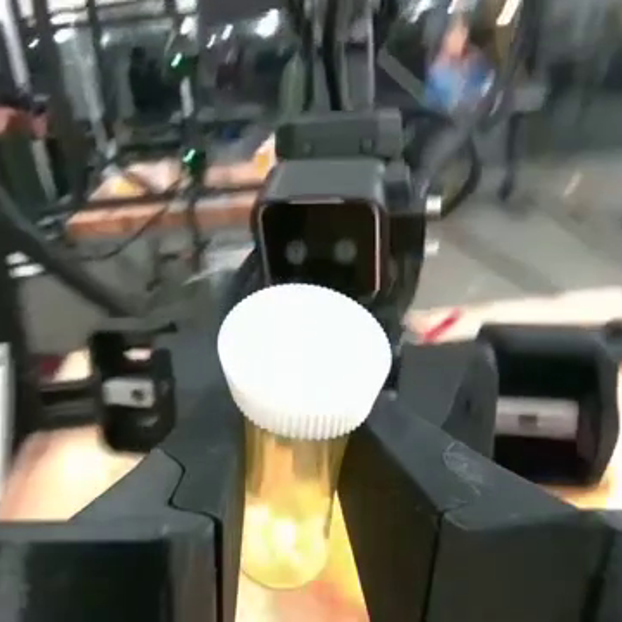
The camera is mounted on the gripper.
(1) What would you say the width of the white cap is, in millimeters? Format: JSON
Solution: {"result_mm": 24}
